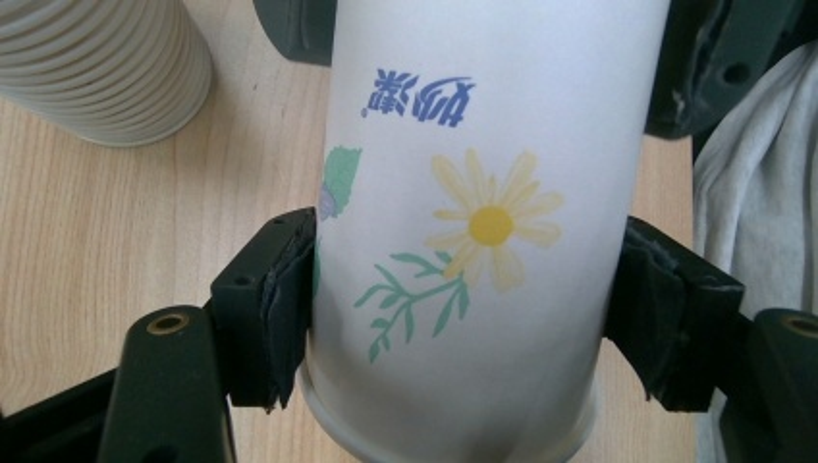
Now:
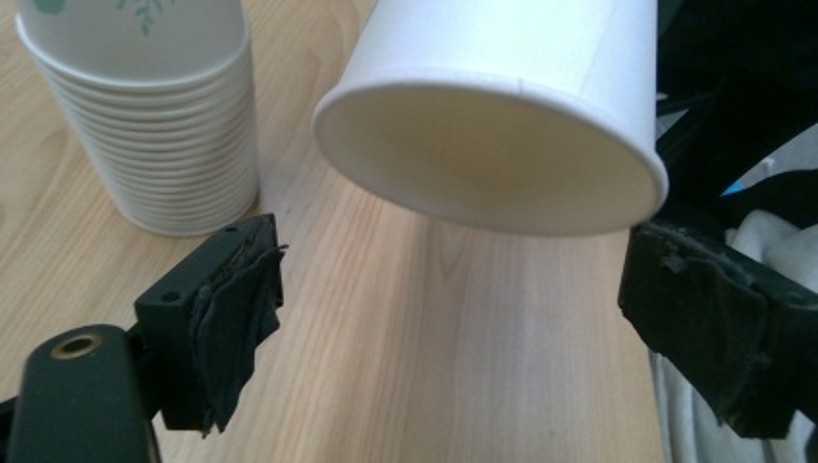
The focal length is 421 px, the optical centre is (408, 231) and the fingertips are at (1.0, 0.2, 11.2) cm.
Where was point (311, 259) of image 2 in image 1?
[295, 143]
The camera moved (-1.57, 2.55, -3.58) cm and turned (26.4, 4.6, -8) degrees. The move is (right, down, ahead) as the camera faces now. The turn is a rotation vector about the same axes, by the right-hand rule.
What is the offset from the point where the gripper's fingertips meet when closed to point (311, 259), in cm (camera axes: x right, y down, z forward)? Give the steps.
In image 1: (295, 143)
Lens distortion: small
Corrected for the turn = (295, 143) rotated by (-26.4, -4.6, 8) degrees = (257, 322)
Shift in y = 322 - 259 = 63 px
Pixels from centre = 322 - 231 = 91 px
Depth = (focal length * move down - pixels from centre * move ahead) / shift = (421 * 2.55 - 91 * (-3.58)) / 63 = (1073.55 - (-325.78)) / 63 = 1399.33 / 63 = 22.2 cm
Right of the camera = (x - centre x) * depth / focal length = (311 - 408) * 22.2 / 421 = -5.1 cm
Down from the camera = (y - centre y) * depth / focal length = (259 - 231) * 22.2 / 421 = 1.5 cm
Offset = (right, down, depth) - fingertips = (-5.1, 1.5, 22.2) - (1.0, 0.2, 11.2) = (-6.1, 1.3, 11.0) cm
Would closing now pinch that exact spot? no
